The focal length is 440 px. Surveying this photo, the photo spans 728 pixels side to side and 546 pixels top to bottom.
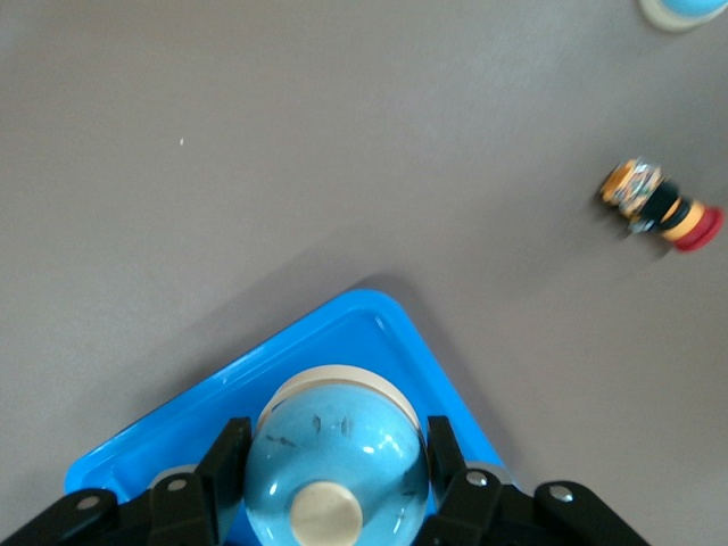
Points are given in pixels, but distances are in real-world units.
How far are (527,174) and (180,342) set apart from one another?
316 mm

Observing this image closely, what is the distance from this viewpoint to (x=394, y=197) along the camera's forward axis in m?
0.347

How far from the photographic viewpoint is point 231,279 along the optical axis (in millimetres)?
363

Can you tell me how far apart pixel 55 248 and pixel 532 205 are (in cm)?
39.2

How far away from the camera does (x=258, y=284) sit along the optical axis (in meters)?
0.363

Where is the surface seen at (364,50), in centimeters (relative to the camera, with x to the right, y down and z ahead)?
(-0.2, -16.9, 32.9)

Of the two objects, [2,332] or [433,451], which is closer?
[433,451]

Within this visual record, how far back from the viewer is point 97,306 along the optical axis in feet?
1.217

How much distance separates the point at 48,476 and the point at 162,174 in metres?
0.299

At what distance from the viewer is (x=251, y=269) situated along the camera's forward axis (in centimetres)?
36.1

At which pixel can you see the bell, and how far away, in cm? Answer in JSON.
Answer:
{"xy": [336, 460], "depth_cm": 11.7}

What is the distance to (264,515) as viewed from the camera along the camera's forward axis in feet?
0.393

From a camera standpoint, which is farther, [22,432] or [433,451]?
[22,432]

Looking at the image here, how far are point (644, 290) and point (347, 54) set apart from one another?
299 mm

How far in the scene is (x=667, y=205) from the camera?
308 millimetres

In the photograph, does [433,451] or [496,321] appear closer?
[433,451]

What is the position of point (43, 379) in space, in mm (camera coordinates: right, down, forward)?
(-285, 92, 384)

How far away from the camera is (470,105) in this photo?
33.3 cm
